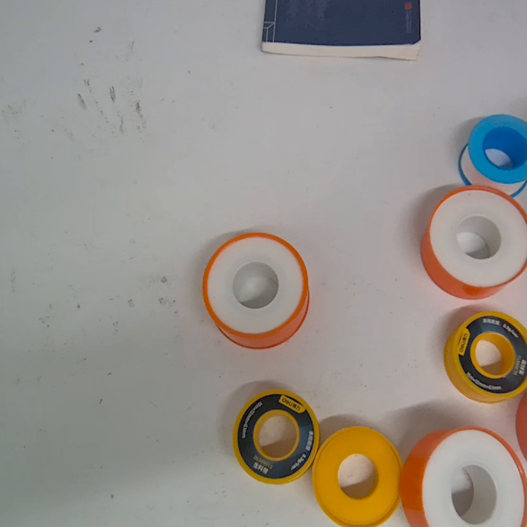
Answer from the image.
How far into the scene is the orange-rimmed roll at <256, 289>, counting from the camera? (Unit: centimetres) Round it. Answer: 32
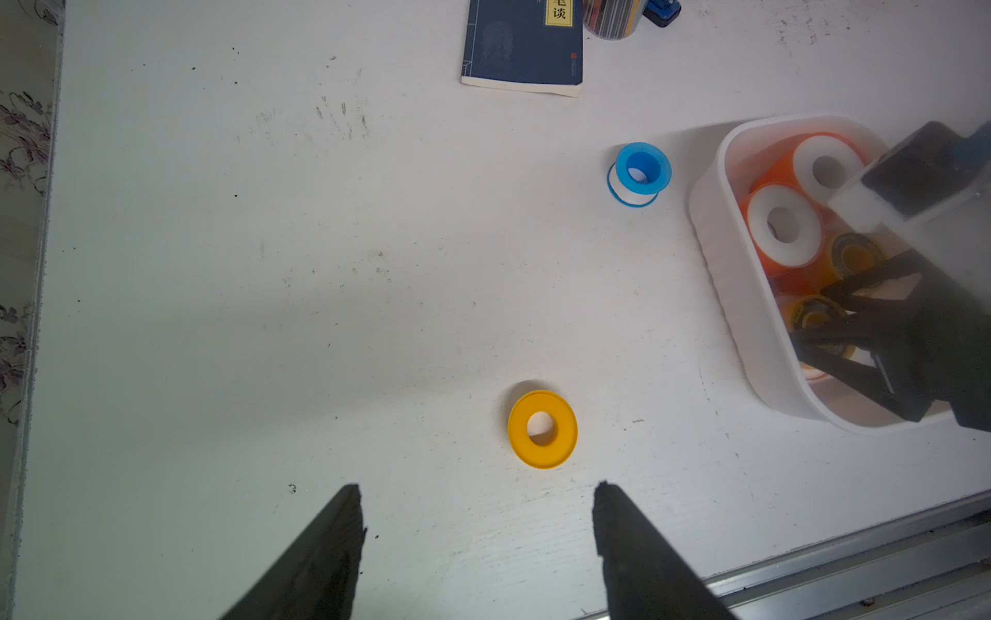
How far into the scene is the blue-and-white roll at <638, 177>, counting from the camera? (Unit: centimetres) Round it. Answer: 35
